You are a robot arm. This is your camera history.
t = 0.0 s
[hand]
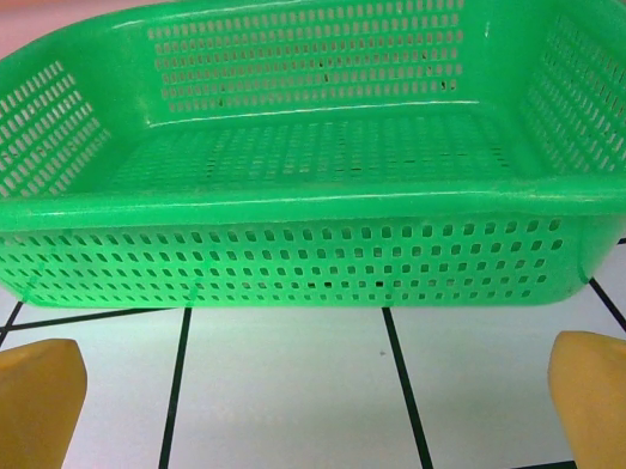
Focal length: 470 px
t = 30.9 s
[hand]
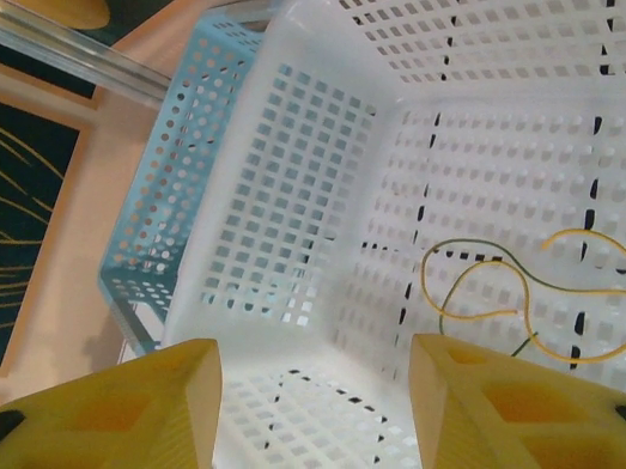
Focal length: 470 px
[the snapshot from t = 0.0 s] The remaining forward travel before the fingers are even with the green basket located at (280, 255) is 8.8 centimetres.
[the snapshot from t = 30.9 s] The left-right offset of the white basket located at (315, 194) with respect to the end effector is 0.6 centimetres right.
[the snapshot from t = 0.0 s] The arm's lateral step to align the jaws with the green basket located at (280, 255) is 1.1 centimetres left.
